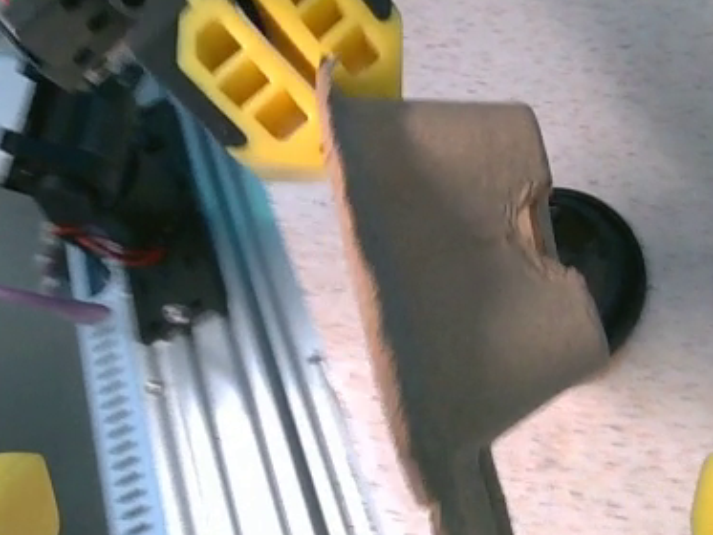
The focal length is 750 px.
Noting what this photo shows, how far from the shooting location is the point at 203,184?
0.552 meters

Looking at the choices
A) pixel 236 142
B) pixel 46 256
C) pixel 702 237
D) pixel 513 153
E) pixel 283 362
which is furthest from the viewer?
pixel 46 256

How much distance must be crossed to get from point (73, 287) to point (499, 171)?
1.574 feet

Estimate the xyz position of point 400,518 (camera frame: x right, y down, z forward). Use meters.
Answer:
(0.024, 0.136, 0.417)

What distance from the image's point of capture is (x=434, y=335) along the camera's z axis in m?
0.138

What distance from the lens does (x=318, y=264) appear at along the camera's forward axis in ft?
1.619

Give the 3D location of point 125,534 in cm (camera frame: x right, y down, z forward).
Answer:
(-14.4, 16.5, 47.7)

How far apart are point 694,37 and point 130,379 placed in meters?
0.428

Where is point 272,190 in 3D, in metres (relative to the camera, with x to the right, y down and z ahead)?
(-0.059, -0.055, 0.527)

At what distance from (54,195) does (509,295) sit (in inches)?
14.26

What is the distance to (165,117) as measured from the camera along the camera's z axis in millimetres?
577

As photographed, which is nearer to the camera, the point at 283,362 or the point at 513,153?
the point at 513,153

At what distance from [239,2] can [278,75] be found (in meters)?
0.032

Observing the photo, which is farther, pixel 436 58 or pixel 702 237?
pixel 436 58

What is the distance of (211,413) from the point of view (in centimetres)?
48.5

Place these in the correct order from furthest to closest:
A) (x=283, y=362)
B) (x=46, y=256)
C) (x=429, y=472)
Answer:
(x=46, y=256) → (x=283, y=362) → (x=429, y=472)

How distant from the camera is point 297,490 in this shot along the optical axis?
0.445 metres

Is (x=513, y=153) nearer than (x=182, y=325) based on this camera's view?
Yes

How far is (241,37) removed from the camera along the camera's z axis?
0.176m

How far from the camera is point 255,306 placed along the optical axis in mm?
501

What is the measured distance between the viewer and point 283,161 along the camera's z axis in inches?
7.20

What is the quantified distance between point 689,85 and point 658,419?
0.653ft

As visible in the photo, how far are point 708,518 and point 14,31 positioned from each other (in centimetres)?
17.0
